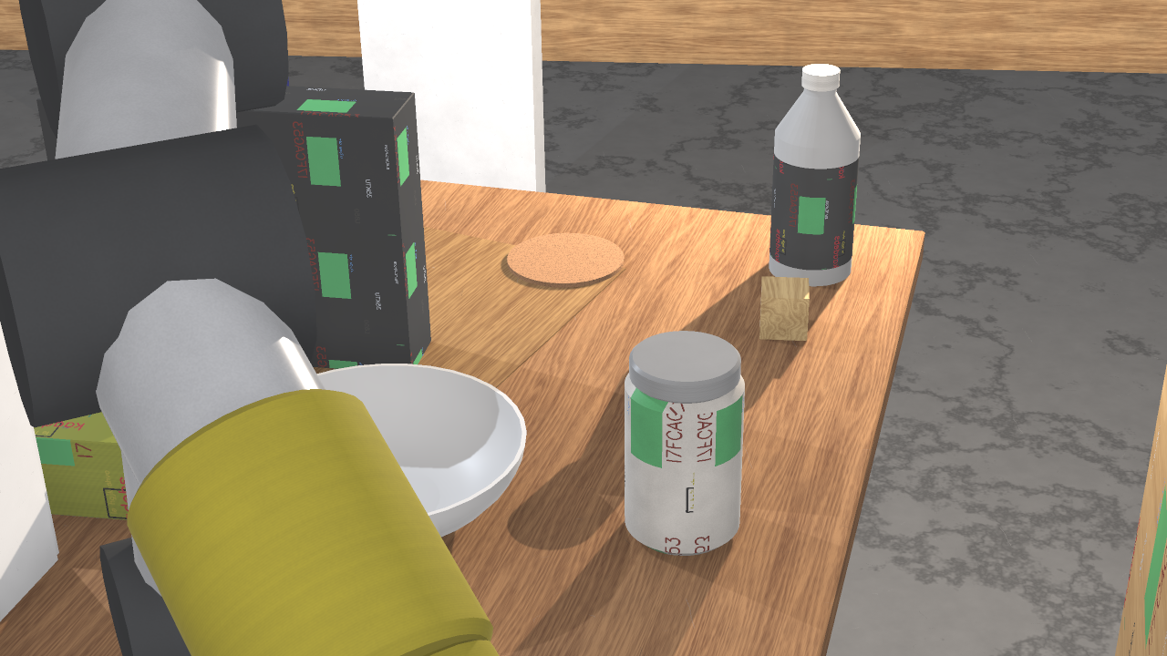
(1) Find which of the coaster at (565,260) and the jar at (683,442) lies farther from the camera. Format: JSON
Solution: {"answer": "coaster"}
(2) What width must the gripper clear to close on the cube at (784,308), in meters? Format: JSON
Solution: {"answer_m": 0.04}
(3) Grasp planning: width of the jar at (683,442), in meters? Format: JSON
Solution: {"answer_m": 0.07}
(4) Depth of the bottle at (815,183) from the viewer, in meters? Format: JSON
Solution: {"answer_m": 1.30}
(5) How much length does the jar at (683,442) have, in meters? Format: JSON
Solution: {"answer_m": 0.14}
